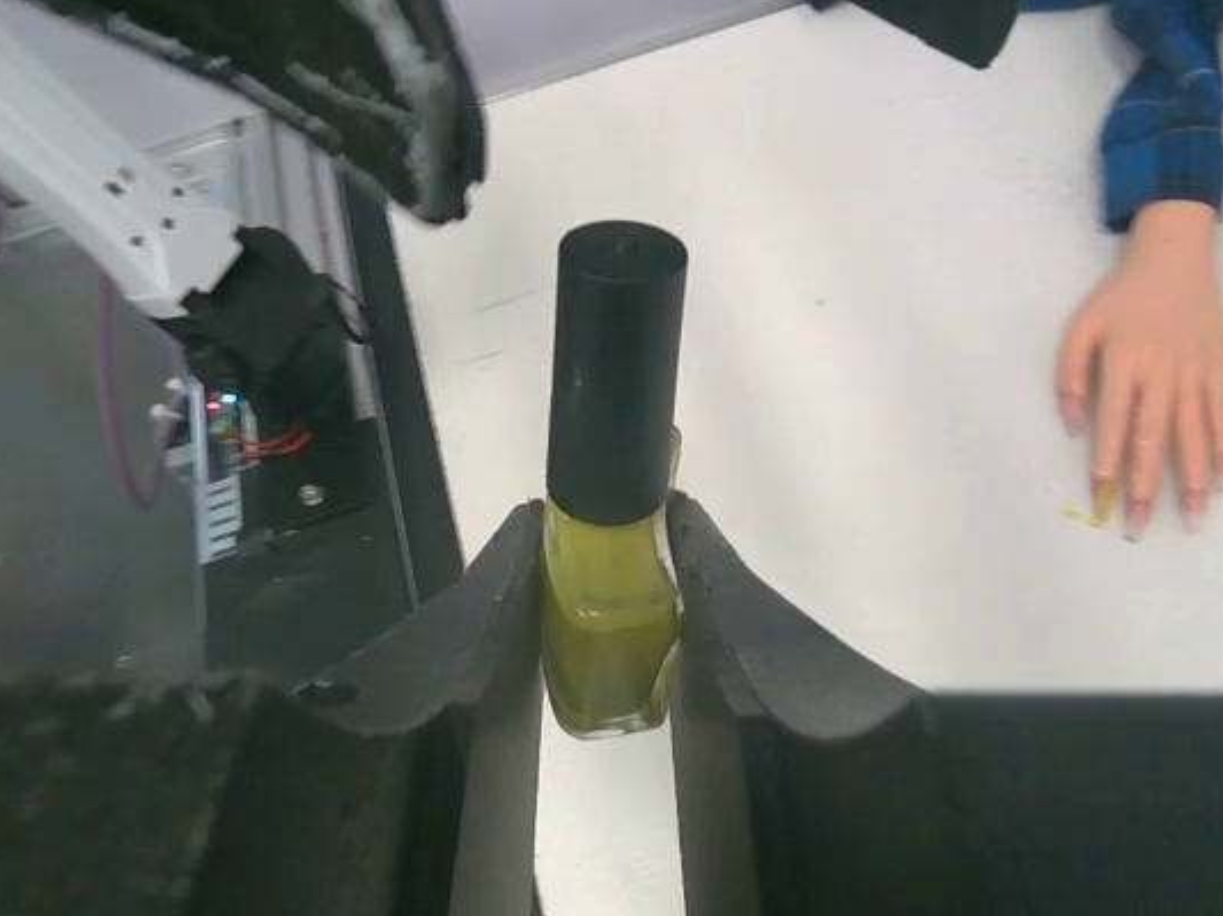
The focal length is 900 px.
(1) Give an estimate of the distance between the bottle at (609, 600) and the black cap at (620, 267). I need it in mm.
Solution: About 41 millimeters.
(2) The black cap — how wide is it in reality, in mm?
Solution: Looks like 15 millimeters.
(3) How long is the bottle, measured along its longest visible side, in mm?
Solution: I'd say 68 millimeters.
